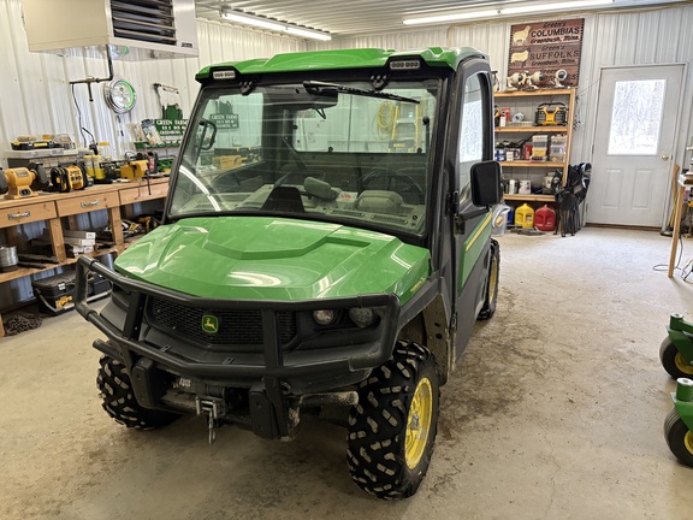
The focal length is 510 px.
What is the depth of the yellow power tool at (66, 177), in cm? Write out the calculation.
Opposite edges: (50, 177), (86, 177)
Real span across the view: about 34.8 cm
Span in pixels = 86 - 50 = 36 px
Distance = focal length * real span / span in pixels = 510 * 34.8 / 36 = 493.0 cm
